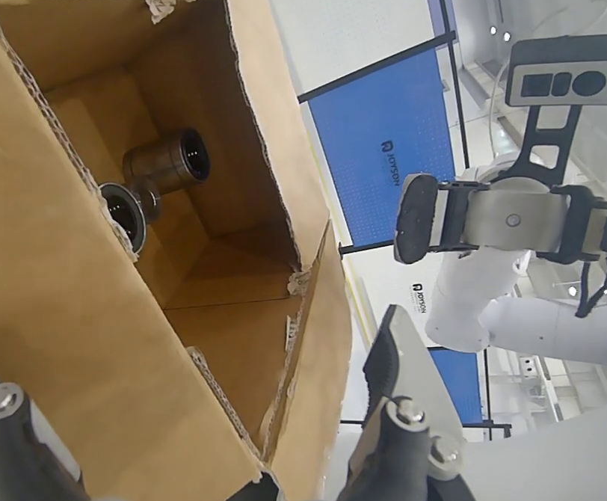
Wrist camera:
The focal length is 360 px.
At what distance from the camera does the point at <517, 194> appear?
280 mm
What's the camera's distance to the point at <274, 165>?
289 mm
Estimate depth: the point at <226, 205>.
437 mm
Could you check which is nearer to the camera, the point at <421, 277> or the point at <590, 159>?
the point at <421, 277>
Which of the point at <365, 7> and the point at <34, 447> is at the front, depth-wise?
the point at <34, 447>
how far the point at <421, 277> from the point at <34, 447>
3953 mm
